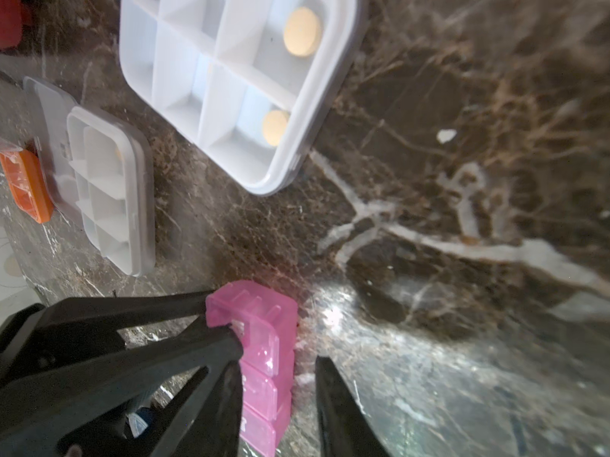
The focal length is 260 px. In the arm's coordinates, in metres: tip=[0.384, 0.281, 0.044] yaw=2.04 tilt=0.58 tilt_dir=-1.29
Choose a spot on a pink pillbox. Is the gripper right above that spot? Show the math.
Pink pillbox: at (262, 336)
Where the gripper would land: (316, 323)
Error right in the image ≈ -0.014 m
Error up in the image ≈ 0.003 m
Image right, in the arm's axes = (cos(yaw), sin(yaw)) = (cos(2.04), sin(2.04)) = (-0.452, 0.892)
Image up, in the arm's axes = (-sin(yaw), cos(yaw)) = (-0.892, -0.452)
Move = error right · image right + error up · image up = -0.014 · (-0.452, 0.892) + 0.003 · (-0.892, -0.452) = (0.004, -0.014) m
Target = tip + move = (0.384, 0.281) + (0.004, -0.014) = (0.388, 0.267) m
Distance to move = √(0.004² + (-0.014)²) = 0.015 m
Lined up (within 0.02 m)? 0.015 < 0.02, so yes
